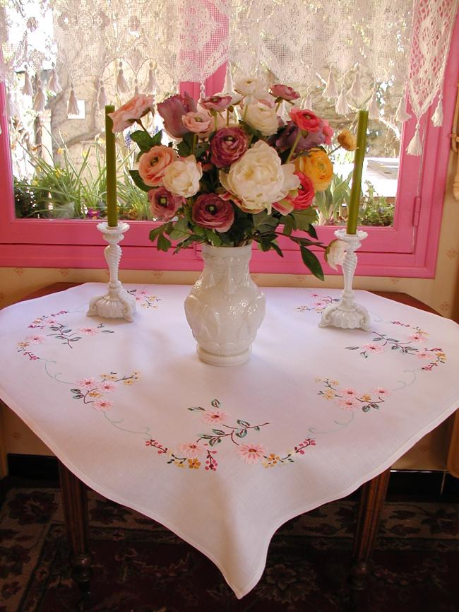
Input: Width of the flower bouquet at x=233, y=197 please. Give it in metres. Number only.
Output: 0.353
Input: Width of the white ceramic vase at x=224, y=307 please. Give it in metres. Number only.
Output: 0.157
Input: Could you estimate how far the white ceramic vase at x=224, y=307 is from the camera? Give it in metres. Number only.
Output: 1.858
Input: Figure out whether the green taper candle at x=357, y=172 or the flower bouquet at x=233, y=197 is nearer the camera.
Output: flower bouquet
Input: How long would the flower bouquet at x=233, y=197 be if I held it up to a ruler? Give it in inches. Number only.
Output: 20.7
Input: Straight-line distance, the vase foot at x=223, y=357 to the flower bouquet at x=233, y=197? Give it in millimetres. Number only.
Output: 362
